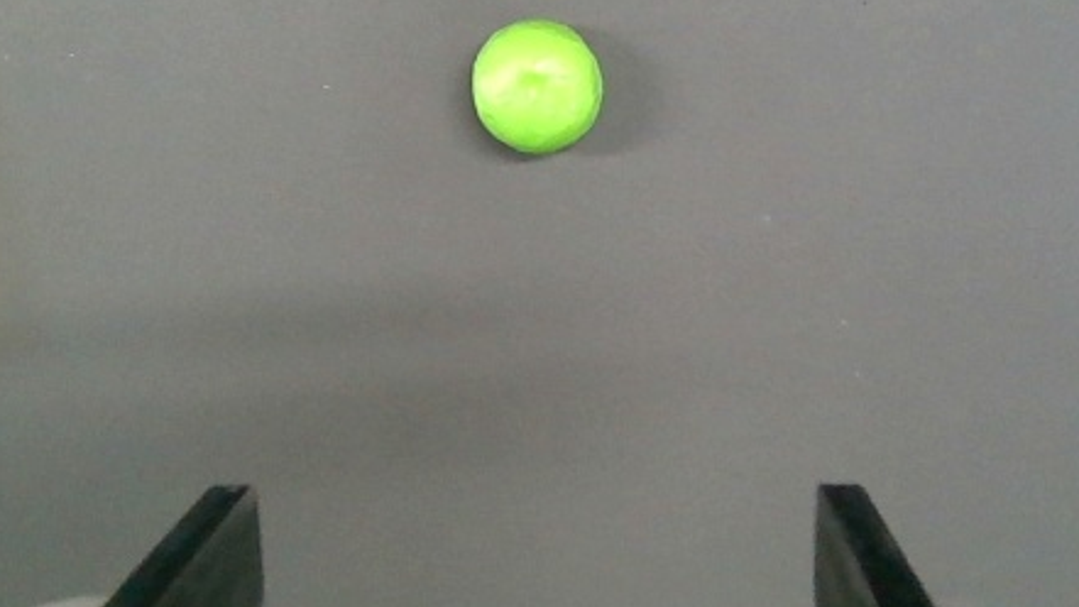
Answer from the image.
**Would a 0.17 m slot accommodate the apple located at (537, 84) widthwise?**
Yes

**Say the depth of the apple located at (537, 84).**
52.8 cm

